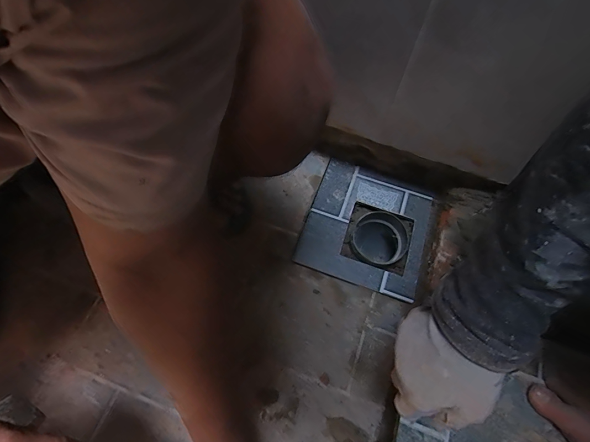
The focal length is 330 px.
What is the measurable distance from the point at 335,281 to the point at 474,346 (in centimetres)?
29.7

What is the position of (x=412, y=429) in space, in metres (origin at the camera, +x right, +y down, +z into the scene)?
(0.135, 0.240, 0.383)

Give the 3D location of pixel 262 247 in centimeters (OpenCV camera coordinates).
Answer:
(-5.5, 4.5, 55.4)

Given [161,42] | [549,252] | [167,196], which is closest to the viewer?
[161,42]

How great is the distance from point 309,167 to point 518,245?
1.430ft

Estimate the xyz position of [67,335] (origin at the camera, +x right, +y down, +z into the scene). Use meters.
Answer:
(-0.334, 0.167, 0.487)

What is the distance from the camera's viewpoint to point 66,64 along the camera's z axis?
0.13 meters

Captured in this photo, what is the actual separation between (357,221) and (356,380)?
0.26 m

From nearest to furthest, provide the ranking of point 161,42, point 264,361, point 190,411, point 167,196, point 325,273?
point 161,42 → point 167,196 → point 190,411 → point 264,361 → point 325,273

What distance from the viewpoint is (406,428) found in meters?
0.38

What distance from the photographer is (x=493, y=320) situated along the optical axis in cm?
23.9

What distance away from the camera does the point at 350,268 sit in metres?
0.55

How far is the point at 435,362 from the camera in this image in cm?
27.0

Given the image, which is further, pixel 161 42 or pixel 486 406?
pixel 486 406

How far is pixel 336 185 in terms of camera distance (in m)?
0.62

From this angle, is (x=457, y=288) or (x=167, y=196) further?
(x=457, y=288)

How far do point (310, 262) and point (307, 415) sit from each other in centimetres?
22.0

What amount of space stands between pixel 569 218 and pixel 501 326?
0.09m

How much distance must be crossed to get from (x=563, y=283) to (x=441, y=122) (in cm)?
31.1

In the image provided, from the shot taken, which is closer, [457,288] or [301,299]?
[457,288]

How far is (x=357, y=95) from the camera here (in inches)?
19.10

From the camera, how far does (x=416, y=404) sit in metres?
0.28

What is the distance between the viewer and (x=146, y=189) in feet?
0.57
